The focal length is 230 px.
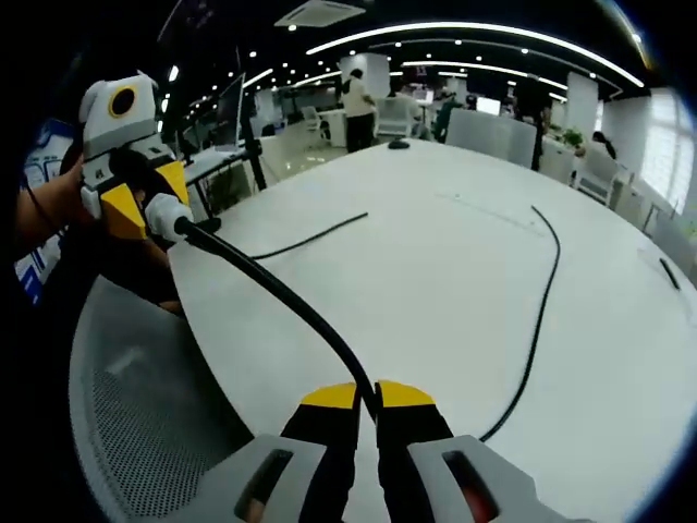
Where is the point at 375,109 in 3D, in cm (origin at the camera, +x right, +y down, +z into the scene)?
(23.8, -229.3, 268.6)

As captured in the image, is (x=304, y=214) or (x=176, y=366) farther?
(x=304, y=214)

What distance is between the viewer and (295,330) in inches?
10.77

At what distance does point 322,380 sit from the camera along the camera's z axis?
0.223m

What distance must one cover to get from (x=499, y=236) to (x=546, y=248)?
112mm

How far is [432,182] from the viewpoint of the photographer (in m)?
0.586

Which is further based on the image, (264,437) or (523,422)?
(523,422)

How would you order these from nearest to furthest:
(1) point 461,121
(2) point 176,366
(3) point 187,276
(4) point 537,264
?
(2) point 176,366, (4) point 537,264, (3) point 187,276, (1) point 461,121

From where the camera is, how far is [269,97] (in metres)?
4.073

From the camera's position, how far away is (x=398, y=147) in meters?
0.890

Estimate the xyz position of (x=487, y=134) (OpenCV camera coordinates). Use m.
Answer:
(0.628, -0.666, 0.850)

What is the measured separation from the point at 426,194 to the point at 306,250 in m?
0.327

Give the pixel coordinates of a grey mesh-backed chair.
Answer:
[142, 414]

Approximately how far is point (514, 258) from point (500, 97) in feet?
12.077

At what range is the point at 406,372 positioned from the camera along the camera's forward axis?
0.733 ft

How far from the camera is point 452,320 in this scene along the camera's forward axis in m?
0.264

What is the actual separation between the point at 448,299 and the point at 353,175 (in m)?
0.512

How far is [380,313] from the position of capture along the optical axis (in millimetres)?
284
